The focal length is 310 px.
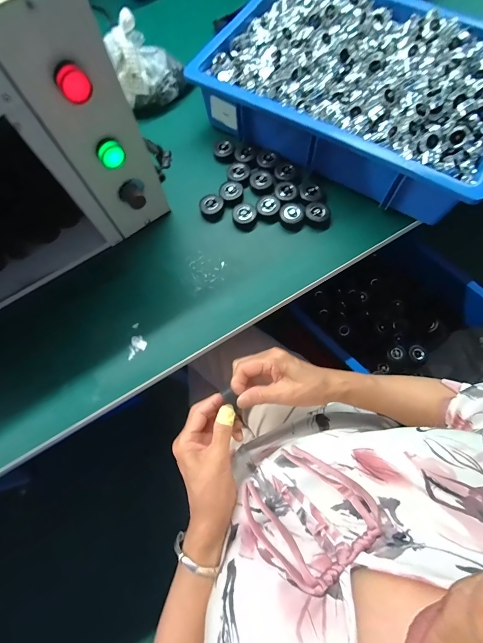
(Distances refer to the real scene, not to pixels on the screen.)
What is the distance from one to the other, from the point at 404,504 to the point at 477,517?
0.154ft

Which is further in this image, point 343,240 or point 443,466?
point 343,240

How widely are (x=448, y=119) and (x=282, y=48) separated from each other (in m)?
0.260

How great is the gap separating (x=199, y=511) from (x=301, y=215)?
1.336ft

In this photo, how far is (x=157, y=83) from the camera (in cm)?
51.9

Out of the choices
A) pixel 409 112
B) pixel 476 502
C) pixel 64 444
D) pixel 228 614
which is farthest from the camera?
pixel 64 444

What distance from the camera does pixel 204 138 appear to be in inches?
20.96

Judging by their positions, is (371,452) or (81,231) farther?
(81,231)

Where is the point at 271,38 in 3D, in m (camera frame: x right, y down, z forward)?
(0.045, -0.420, 0.460)

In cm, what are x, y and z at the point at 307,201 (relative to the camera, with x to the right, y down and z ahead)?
(10.1, -18.5, 47.8)

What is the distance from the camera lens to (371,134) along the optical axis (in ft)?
1.415

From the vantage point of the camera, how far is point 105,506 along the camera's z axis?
1.720 ft

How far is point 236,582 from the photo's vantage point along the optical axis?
27.4 centimetres

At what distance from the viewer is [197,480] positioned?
1.127 feet

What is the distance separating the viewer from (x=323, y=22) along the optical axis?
0.457 meters

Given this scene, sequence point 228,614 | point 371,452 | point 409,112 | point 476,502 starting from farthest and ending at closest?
1. point 409,112
2. point 371,452
3. point 228,614
4. point 476,502

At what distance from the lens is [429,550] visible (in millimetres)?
206

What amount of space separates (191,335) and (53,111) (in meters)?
0.298

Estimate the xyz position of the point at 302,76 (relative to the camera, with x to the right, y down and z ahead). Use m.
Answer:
(0.090, -0.362, 0.458)

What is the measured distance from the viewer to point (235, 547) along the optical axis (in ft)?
1.026

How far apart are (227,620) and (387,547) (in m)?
0.149

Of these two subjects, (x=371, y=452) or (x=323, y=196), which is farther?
(x=323, y=196)

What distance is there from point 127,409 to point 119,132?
0.502 m
